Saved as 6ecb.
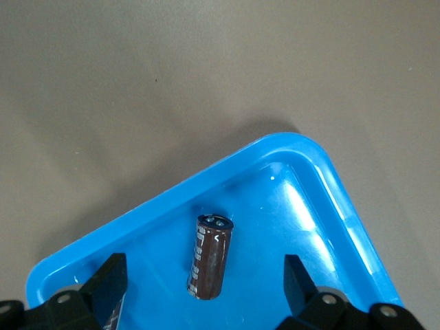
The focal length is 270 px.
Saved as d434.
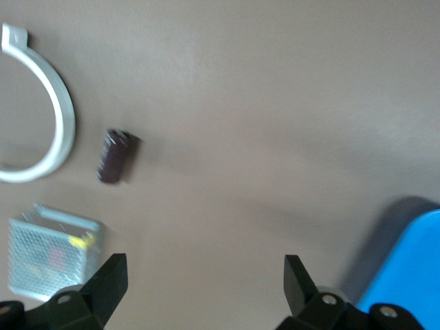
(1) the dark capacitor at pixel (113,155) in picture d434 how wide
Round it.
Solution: 3 centimeters
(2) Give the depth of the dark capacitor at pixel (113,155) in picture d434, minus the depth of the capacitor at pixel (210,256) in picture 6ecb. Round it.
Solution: 11 centimeters
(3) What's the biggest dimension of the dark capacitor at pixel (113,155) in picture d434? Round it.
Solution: 7 centimeters
